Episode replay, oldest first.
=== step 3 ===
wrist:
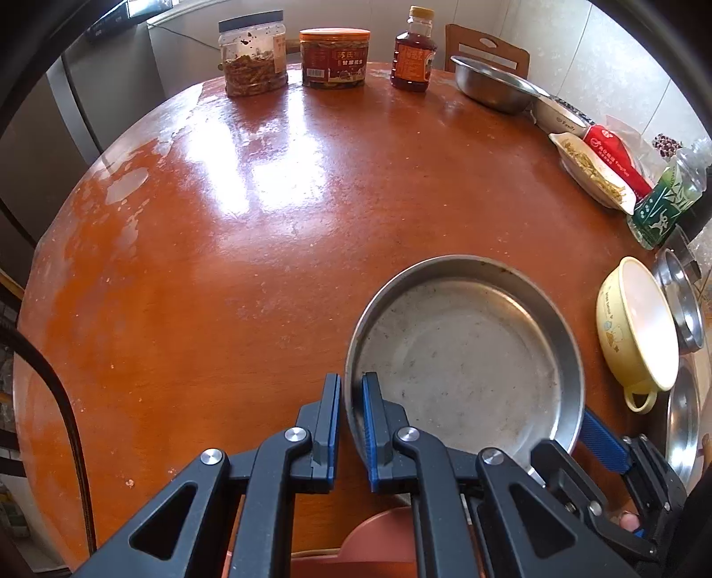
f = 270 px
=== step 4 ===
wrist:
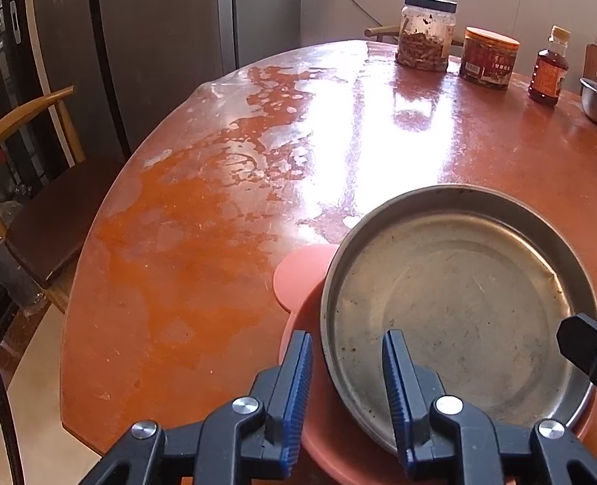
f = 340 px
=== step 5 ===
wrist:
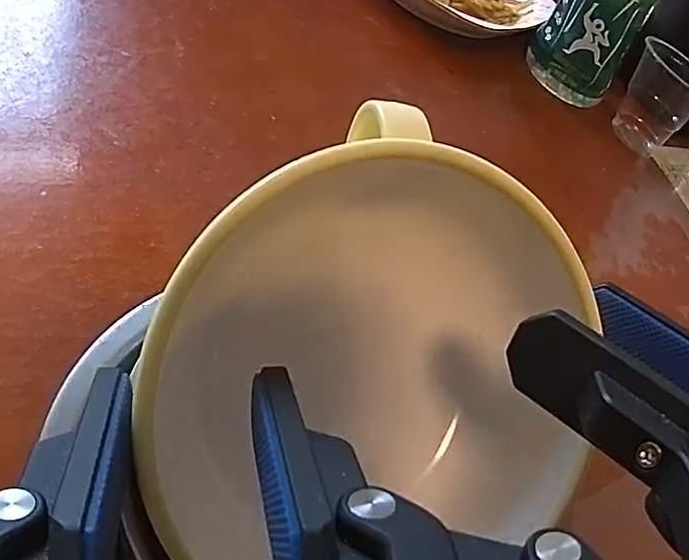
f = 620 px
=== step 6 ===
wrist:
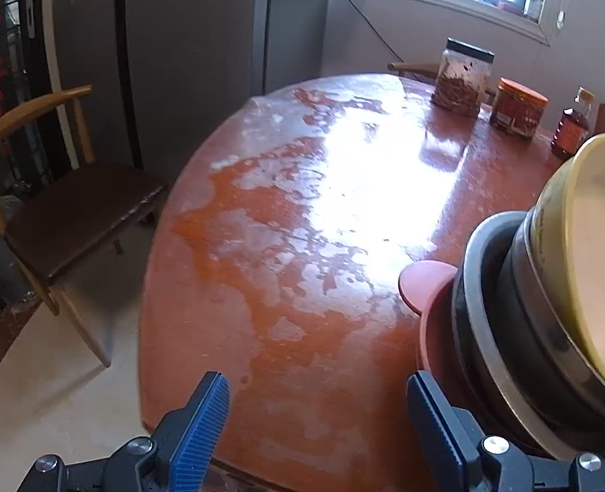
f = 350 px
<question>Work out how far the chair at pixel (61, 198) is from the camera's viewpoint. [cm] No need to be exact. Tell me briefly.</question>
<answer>Close to 82 centimetres.</answer>
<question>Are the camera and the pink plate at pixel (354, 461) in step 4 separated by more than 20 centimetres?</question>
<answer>No.</answer>
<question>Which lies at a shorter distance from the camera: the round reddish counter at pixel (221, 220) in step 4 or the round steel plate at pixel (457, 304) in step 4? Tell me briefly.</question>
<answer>The round steel plate is in front.</answer>
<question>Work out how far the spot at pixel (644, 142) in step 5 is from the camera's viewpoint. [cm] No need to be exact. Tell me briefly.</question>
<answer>Close to 43 centimetres.</answer>
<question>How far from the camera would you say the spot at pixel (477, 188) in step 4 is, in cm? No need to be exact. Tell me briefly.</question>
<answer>Approximately 16 centimetres.</answer>
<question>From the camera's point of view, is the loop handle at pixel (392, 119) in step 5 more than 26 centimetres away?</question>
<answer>No.</answer>
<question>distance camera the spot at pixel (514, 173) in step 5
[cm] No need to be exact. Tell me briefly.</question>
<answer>It's roughly 35 centimetres from the lens.</answer>
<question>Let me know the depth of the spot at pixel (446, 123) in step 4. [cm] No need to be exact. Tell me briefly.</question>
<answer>Somewhere near 35 centimetres.</answer>
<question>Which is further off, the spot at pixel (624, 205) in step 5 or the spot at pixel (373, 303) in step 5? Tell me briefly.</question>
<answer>The spot at pixel (624, 205) in step 5 is the more distant one.</answer>
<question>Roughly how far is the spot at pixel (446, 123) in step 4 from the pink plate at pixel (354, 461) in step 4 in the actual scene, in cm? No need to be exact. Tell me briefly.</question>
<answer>Best guess: 37 centimetres.</answer>
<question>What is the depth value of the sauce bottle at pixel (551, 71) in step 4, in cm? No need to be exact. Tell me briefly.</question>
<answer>Around 41 centimetres.</answer>
